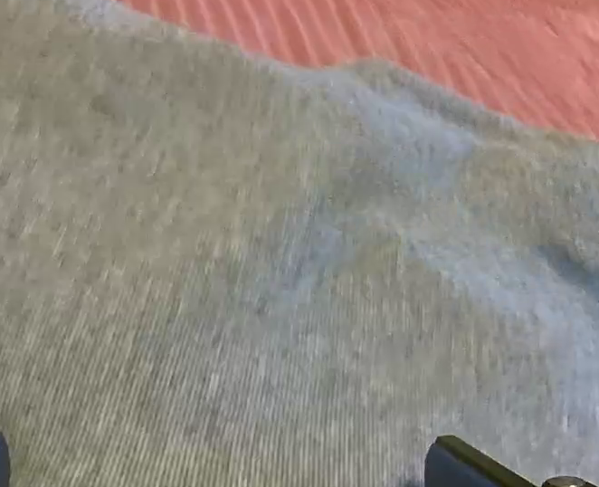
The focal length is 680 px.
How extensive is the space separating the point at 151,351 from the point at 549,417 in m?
0.121

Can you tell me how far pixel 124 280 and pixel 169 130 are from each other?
5.9 cm

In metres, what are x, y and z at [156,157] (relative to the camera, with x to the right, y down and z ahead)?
(-0.043, -0.026, 0.203)

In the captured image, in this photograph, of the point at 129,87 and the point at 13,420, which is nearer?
the point at 13,420

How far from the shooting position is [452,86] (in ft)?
1.058

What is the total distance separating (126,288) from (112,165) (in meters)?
0.044

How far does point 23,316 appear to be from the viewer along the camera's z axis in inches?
6.17

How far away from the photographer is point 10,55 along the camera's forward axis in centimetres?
20.6

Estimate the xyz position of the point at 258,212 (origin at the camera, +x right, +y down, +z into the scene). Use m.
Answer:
(-0.012, -0.009, 0.203)

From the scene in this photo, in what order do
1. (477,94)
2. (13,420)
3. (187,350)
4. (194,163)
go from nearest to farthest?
(13,420) → (187,350) → (194,163) → (477,94)

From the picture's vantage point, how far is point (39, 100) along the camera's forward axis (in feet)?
0.659

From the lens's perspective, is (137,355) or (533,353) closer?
(137,355)

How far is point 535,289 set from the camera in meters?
0.226

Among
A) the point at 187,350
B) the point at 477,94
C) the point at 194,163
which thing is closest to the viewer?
the point at 187,350

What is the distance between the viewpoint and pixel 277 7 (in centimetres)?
31.3

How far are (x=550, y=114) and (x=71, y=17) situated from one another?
251 millimetres

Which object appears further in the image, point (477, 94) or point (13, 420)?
point (477, 94)

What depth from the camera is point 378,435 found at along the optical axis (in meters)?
0.173

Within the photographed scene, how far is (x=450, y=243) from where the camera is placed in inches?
8.70

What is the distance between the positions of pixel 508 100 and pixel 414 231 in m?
0.158

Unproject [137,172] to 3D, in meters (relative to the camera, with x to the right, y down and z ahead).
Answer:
(-0.048, -0.022, 0.198)

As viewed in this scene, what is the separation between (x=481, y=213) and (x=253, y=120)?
8.8 centimetres

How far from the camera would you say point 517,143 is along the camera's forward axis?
0.947 ft
